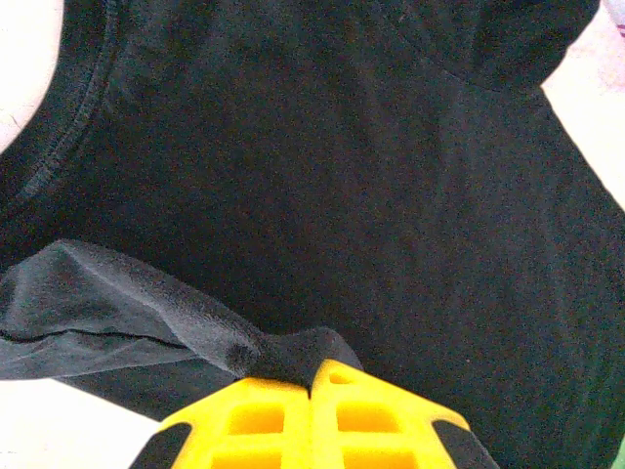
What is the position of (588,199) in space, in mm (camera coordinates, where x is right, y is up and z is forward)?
(278, 36, 375)

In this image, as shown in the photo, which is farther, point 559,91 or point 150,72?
point 559,91

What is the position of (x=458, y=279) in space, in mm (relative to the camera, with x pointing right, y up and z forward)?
(128, -37, 322)

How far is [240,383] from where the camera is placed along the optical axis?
0.076 metres

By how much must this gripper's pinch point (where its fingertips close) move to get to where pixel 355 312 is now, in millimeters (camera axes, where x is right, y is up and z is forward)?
(36, -21, 192)

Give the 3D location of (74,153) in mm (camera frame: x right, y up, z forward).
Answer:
(-123, 43, 201)

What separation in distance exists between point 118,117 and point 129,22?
0.050m

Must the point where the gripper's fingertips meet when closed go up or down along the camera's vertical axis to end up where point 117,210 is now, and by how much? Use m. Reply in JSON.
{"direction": "up", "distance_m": 0.049}

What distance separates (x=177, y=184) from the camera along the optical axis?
222mm

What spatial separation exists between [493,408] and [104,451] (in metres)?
0.326

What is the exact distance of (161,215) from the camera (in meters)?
0.221

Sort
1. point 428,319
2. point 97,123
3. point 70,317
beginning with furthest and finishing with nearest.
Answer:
point 428,319 > point 97,123 > point 70,317

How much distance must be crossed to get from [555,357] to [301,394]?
42.1 cm

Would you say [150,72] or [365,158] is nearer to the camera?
[150,72]

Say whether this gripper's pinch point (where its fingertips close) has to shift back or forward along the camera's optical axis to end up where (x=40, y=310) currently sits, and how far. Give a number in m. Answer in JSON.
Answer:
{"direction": "forward", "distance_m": 0.078}

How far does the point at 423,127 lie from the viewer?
0.286 m

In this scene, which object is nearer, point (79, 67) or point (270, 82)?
point (79, 67)

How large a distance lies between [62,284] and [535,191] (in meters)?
0.367

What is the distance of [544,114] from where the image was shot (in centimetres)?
33.4

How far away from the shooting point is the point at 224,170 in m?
0.231

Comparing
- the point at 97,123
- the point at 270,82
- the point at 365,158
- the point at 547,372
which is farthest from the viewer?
the point at 547,372

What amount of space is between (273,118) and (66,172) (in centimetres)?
11.9

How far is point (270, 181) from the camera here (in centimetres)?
24.3

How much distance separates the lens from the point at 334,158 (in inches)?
10.23

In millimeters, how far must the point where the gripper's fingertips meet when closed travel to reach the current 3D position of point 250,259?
158

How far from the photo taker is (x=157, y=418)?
0.772 ft

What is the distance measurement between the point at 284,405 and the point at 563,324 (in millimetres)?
400
